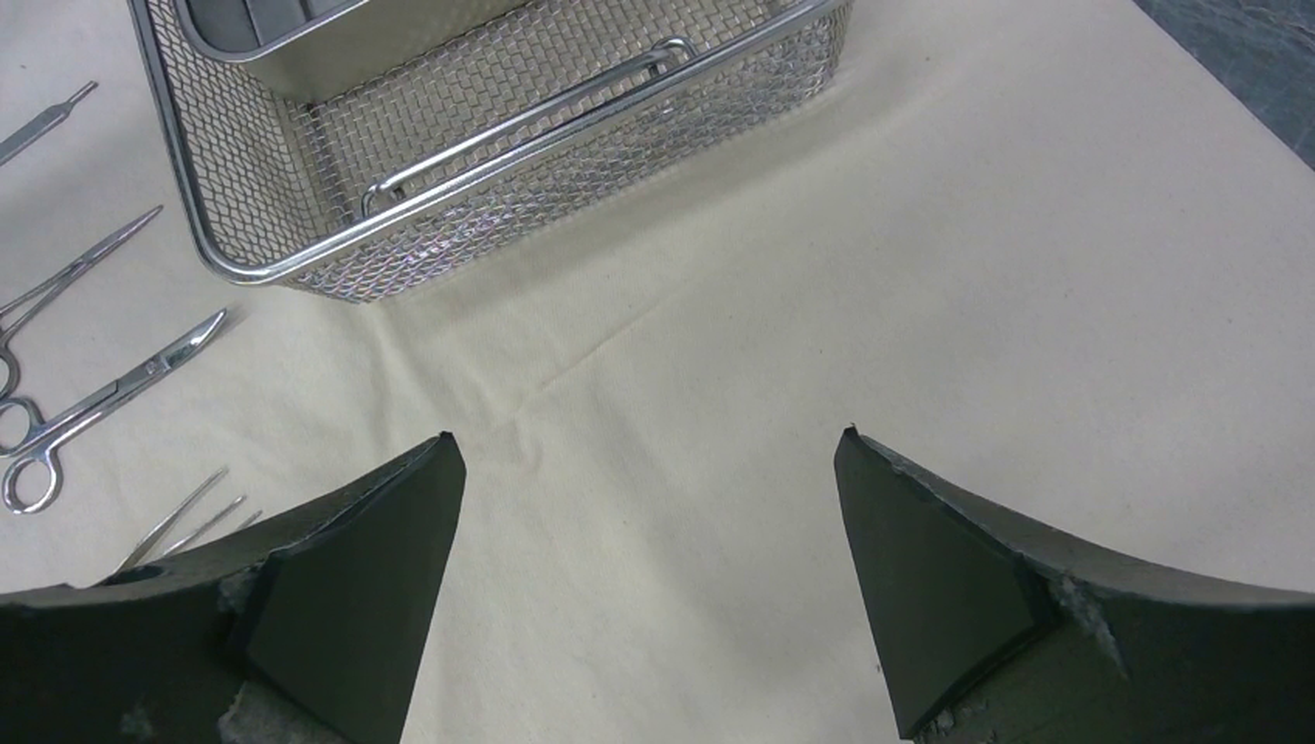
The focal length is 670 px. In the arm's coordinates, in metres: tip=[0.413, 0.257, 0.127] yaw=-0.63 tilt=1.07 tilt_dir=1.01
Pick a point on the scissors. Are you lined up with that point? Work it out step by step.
Scissors: at (47, 434)
Where the gripper would land if lowered straight down: (684, 469)
Offset right in the picture ≈ -0.294 m
Offset up in the picture ≈ 0.017 m
Picture right, in the arm's axes = (cos(yaw), sin(yaw)) = (cos(-0.63), sin(-0.63)) = (0.808, -0.589)
Picture up, in the arm's axes = (-sin(yaw), cos(yaw)) = (0.589, 0.808)
Move = offset right × picture right + offset up × picture up = -0.294 × (0.808, -0.589) + 0.017 × (0.589, 0.808) = (-0.228, 0.187) m
Goal = tip + move = (0.413, 0.257) + (-0.228, 0.187) = (0.185, 0.444) m
Length of the move = √((-0.228)² + 0.187²) = 0.295 m
Lined up (within 0.02 m)? 0.295 ≥ 0.02, so no
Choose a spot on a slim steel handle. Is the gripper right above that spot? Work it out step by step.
Slim steel handle: at (664, 58)
Where the gripper would land if lowered straight down: (684, 469)
Offset right in the picture ≈ -0.001 m
Offset up in the picture ≈ 0.133 m
Picture right, in the arm's axes = (cos(yaw), sin(yaw)) = (cos(-0.63), sin(-0.63)) = (0.808, -0.589)
Picture up, in the arm's axes = (-sin(yaw), cos(yaw)) = (0.589, 0.808)
Move = offset right × picture right + offset up × picture up = -0.001 × (0.808, -0.589) + 0.133 × (0.589, 0.808) = (0.078, 0.108) m
Goal = tip + move = (0.413, 0.257) + (0.078, 0.108) = (0.491, 0.365) m
Length of the move = √(0.078² + 0.108²) = 0.133 m
Lined up (within 0.02 m)? 0.133 ≥ 0.02, so no
